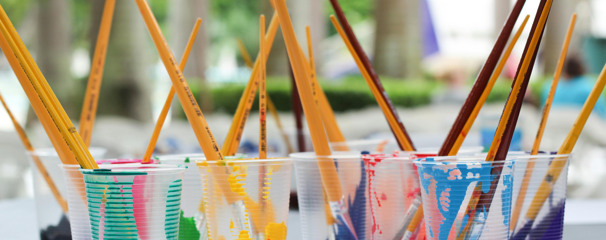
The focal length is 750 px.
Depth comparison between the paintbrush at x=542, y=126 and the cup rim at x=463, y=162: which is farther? The paintbrush is the more distant one.
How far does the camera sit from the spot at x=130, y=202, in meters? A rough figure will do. Maybe 0.48 m.
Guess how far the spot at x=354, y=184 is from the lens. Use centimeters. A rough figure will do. 54 cm from the camera.
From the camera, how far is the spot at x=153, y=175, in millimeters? Its depth is about 482 mm.
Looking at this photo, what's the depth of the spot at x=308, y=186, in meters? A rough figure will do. Roughly 0.55 m.
